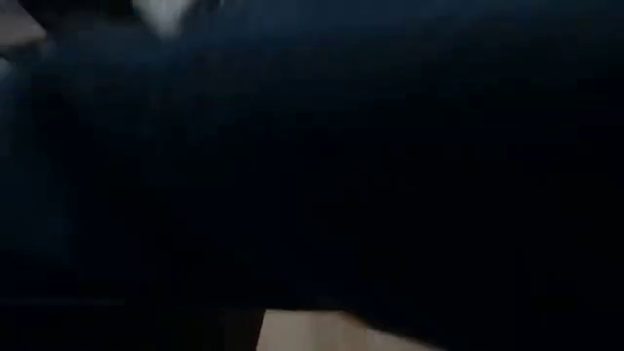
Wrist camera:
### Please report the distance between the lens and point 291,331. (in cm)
28 cm.

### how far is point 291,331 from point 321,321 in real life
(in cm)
3 cm.

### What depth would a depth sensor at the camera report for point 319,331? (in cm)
28 cm.

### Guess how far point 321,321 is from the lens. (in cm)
29 cm.

